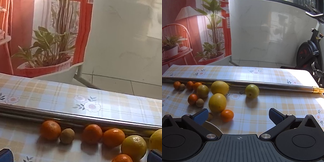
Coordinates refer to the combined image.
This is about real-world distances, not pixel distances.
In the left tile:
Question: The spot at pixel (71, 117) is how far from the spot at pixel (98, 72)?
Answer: 3.9 ft.

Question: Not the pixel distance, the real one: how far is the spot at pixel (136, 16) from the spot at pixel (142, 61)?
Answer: 1.1 ft.

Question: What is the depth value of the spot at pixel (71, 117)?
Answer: 1.3 ft.

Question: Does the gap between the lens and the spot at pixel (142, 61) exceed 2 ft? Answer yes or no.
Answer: Yes.

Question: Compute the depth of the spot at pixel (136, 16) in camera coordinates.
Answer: 4.5 ft.

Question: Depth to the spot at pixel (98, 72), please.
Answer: 5.2 ft.

